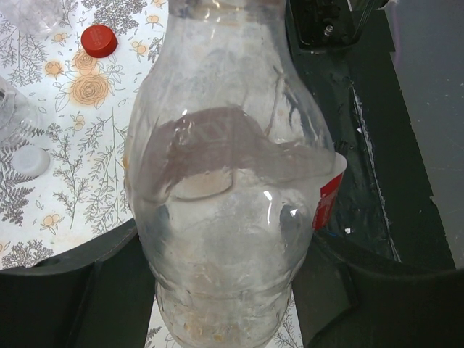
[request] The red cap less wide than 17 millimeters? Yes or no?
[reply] no
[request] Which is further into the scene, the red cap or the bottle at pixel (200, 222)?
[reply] red cap
